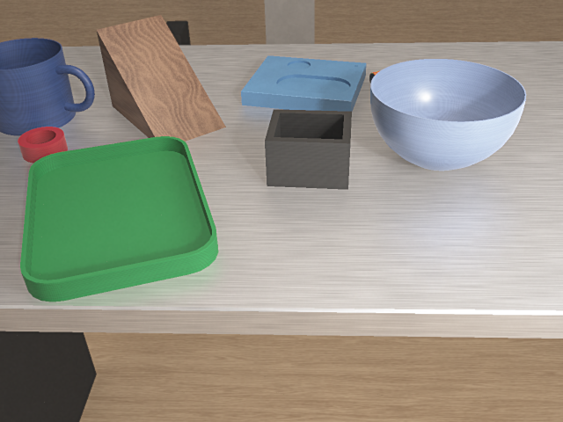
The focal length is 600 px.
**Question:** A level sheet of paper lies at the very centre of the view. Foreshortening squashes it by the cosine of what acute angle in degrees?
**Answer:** approx. 54°

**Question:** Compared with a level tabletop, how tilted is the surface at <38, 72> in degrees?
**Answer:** approx. 89°

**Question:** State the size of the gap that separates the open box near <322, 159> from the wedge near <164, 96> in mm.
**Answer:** approx. 85 mm

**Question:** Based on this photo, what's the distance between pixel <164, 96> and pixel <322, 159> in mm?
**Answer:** approx. 229 mm

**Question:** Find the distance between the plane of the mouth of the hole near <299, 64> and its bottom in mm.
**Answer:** approx. 3 mm

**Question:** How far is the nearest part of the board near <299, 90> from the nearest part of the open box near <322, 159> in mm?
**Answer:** approx. 93 mm

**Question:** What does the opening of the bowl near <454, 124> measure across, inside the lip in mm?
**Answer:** approx. 148 mm

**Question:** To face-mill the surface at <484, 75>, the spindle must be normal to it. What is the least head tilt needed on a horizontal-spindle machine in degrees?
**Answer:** approx. 3°

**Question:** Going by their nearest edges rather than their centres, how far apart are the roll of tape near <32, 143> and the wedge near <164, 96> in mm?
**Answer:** approx. 82 mm

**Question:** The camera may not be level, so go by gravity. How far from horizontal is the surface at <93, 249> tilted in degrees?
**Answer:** approx. 0°

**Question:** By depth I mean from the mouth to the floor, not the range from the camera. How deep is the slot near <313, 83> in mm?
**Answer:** approx. 4 mm

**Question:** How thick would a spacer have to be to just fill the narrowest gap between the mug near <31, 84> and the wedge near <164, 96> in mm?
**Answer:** approx. 29 mm

